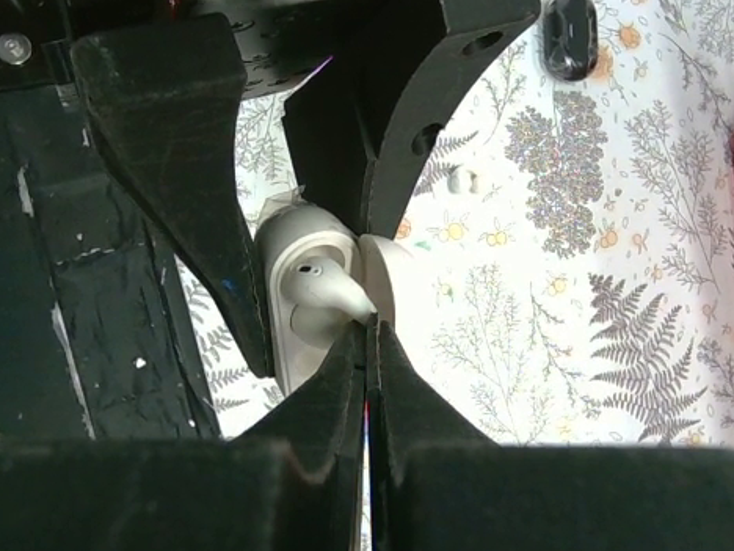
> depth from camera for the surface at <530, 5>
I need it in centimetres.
10.4
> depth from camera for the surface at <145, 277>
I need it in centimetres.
40.5
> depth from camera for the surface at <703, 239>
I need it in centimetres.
50.6
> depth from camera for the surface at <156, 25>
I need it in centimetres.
8.2
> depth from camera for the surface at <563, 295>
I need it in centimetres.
47.5
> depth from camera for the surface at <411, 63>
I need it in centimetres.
11.2
